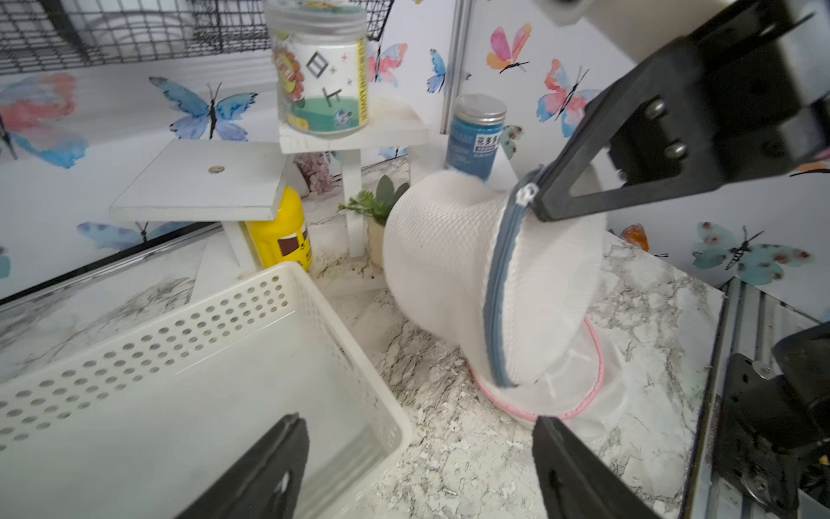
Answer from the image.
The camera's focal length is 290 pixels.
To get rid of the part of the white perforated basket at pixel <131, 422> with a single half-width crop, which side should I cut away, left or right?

Left

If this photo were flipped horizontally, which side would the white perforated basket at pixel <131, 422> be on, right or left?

Right

